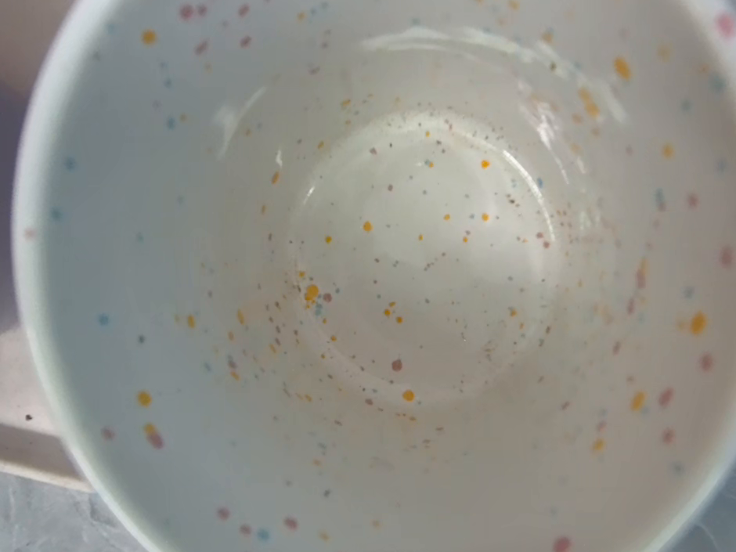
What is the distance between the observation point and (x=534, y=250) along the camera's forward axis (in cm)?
12.9

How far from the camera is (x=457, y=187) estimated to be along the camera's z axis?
13.2 cm

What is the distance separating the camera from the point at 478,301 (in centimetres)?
13.3

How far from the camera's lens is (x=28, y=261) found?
2.56 inches
